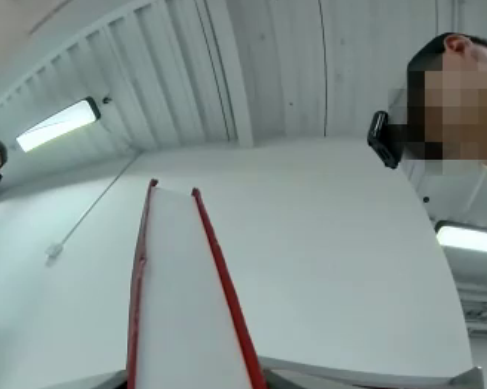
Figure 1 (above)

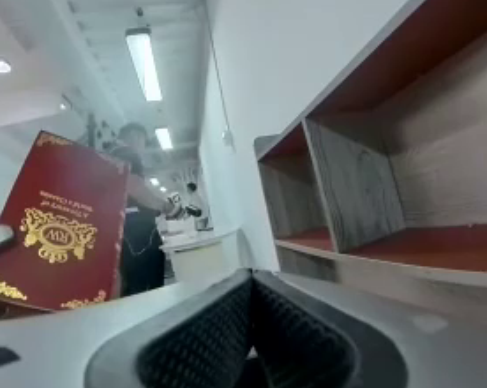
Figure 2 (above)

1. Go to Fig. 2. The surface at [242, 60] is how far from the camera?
46.0 inches
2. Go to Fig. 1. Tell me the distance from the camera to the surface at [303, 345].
22.5 inches
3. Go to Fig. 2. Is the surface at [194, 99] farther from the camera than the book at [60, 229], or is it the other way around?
the surface at [194, 99]
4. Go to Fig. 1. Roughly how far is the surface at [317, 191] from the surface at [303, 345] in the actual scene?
30.7 inches
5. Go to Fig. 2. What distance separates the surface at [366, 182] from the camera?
15.2 inches
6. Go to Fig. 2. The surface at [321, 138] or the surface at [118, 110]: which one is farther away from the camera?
the surface at [118, 110]
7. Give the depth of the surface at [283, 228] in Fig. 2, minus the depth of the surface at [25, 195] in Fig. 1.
-55.2 inches
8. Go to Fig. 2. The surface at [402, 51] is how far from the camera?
8.8 inches
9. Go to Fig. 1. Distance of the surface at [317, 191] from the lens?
46.3 inches
